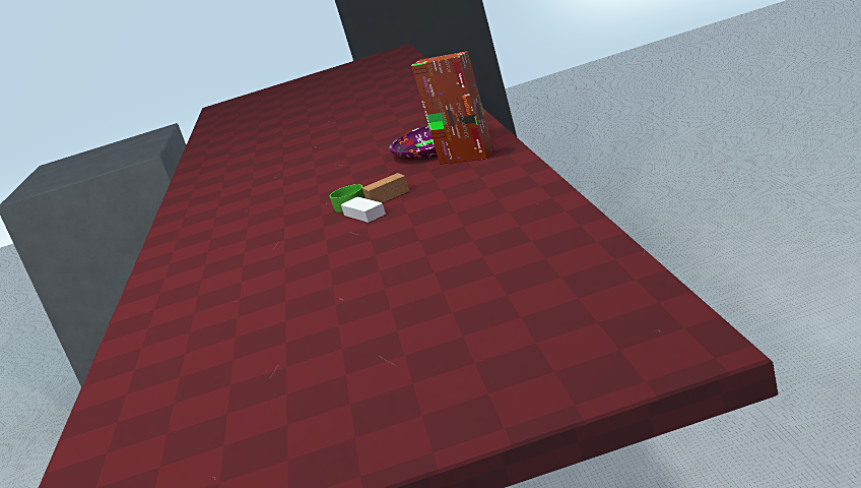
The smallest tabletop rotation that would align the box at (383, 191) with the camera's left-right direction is 27 degrees.
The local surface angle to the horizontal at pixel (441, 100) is 90 degrees.
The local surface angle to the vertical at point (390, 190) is 0 degrees.
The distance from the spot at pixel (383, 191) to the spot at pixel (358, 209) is 0.06 metres.
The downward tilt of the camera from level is 20 degrees.
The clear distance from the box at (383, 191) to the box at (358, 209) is 0.01 metres.
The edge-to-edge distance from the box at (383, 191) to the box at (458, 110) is 0.08 metres.
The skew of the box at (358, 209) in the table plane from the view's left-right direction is 56 degrees.
